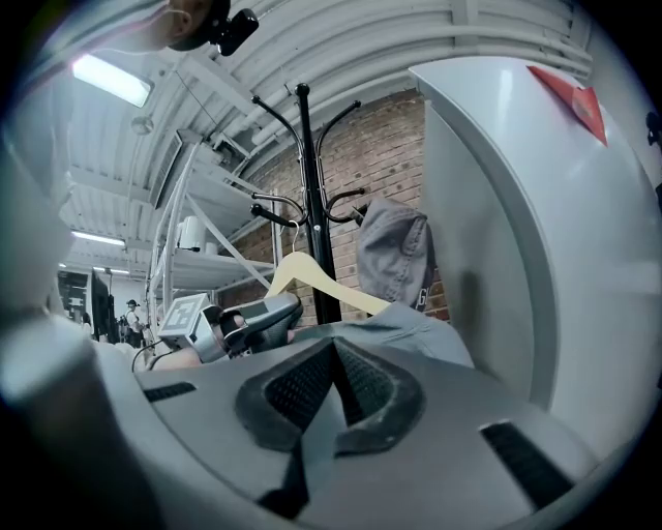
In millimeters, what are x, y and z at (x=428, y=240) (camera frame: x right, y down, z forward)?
(141, -32, 210)

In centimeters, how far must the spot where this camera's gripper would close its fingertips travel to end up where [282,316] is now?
10.2

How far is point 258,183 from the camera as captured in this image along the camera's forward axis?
135.4cm

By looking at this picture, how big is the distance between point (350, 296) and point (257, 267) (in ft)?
2.567

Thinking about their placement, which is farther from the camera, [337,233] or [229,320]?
[337,233]

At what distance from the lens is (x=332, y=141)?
1005 millimetres

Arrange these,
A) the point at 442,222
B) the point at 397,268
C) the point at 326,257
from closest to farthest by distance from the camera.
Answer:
the point at 397,268 → the point at 326,257 → the point at 442,222

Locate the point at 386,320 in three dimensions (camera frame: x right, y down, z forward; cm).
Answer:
(6.2, 6.7, 17.2)

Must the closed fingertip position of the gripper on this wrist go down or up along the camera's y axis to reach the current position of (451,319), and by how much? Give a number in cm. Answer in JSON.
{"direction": "down", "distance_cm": 18.1}

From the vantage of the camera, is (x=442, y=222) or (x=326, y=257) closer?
(x=326, y=257)

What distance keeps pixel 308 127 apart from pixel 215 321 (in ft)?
1.072

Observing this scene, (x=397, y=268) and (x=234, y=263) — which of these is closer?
(x=397, y=268)

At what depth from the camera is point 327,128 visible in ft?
1.148

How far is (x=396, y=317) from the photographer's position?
6.66 inches

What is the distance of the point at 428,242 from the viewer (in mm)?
210

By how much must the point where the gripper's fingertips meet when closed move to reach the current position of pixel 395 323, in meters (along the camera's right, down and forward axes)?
(0.079, 0.017, 0.061)

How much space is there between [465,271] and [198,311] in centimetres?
51.0

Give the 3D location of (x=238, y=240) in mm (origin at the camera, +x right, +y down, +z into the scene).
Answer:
(-906, -210, 1367)

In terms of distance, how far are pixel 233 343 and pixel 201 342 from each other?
0.127ft

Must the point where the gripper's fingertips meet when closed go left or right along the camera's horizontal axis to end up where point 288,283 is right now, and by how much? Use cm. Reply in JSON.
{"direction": "left", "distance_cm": 7.4}

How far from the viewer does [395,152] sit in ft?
2.562

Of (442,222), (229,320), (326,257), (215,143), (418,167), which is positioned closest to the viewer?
(229,320)

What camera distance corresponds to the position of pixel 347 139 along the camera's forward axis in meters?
0.949

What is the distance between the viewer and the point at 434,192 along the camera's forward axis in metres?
0.366

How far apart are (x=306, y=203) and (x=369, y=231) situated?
173 mm

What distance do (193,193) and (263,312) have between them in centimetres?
102.5

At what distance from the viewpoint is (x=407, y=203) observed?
73.0cm
